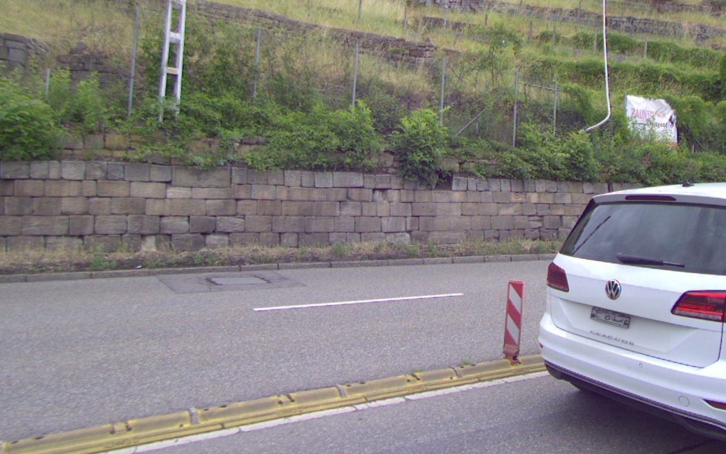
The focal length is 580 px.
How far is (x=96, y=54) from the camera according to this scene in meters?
12.2

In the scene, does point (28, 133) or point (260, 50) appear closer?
point (28, 133)

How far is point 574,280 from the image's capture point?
2.78m

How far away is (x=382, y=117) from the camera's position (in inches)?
533

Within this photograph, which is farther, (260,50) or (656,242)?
(260,50)

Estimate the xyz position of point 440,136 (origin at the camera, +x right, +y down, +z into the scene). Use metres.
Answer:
(1.72, -1.95, 12.83)

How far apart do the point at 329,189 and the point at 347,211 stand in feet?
1.88

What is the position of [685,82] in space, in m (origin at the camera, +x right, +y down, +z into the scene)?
(12.60, -5.40, 21.80)

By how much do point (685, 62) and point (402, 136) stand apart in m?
16.4

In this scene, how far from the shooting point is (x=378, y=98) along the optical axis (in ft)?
45.2

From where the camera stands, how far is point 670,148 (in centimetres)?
1562

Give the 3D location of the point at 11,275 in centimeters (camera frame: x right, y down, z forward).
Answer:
(-502, 65, 873)

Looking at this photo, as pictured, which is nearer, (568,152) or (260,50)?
(260,50)

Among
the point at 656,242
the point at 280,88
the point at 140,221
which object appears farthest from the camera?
the point at 280,88

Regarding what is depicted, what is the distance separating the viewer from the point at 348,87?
1328 centimetres

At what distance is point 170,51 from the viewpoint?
458 inches

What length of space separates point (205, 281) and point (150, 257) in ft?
5.52

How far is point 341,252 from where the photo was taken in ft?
36.7

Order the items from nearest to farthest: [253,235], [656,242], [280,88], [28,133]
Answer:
1. [656,242]
2. [28,133]
3. [253,235]
4. [280,88]

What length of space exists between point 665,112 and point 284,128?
12406 mm

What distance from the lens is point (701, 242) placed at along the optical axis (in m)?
2.69

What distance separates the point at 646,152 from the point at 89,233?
13770 mm

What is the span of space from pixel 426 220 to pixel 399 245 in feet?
3.48
